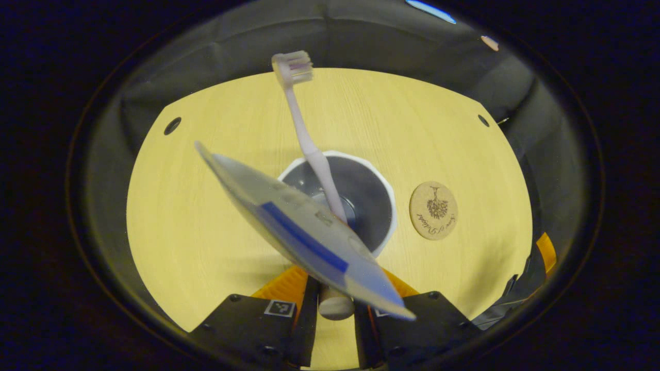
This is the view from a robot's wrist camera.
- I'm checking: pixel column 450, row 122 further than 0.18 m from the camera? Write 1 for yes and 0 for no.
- 1
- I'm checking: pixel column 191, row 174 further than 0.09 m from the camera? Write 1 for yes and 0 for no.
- 1
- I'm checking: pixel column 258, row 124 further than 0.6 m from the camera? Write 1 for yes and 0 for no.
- 0
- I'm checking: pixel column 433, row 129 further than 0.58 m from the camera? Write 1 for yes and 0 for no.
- 0
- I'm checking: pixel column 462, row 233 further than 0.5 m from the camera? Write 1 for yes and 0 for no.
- 0
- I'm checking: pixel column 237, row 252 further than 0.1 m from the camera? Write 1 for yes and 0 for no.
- 1
